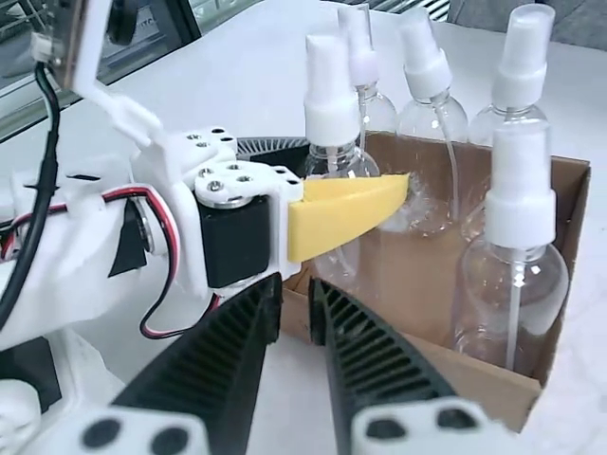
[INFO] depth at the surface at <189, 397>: 8.6 cm.
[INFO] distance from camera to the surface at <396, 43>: 53.4 cm.
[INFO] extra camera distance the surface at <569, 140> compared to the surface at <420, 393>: 26.8 cm.
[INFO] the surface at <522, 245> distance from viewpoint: 16.3 cm.
